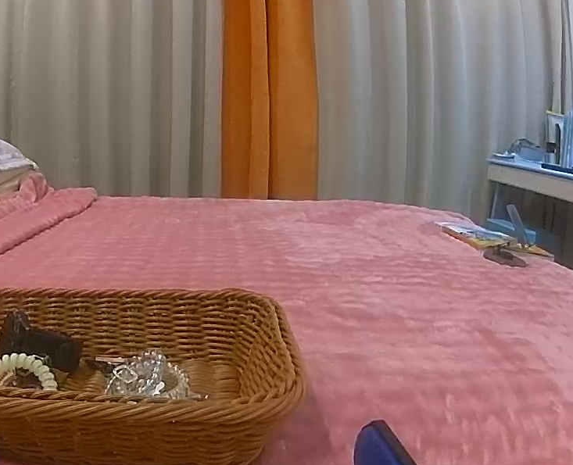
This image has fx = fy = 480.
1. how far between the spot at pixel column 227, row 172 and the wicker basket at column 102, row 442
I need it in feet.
About 6.2 feet.
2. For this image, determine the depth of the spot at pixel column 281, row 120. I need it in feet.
The spot at pixel column 281, row 120 sits about 6.7 feet away.
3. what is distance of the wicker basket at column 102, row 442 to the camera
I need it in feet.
0.7 feet, roughly.
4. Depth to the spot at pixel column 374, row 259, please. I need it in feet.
2.6 feet.
